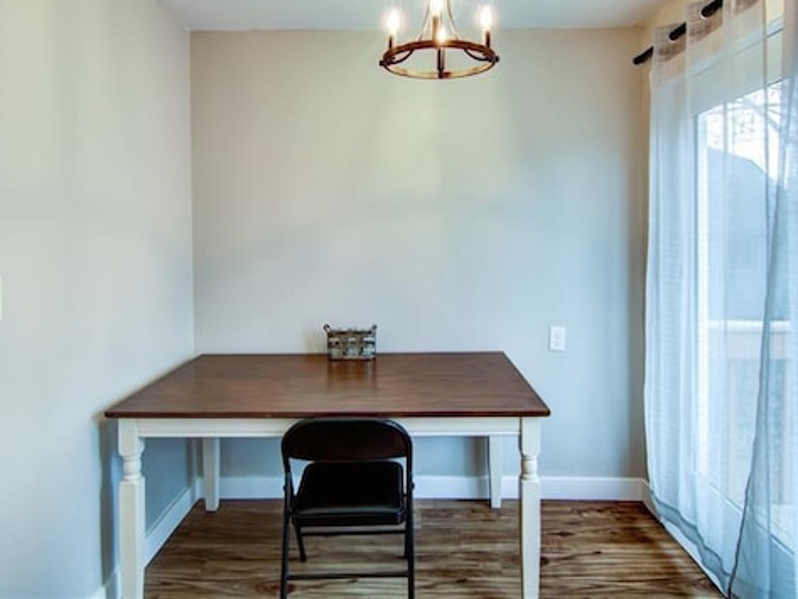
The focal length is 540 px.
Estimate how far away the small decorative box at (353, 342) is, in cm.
256.8
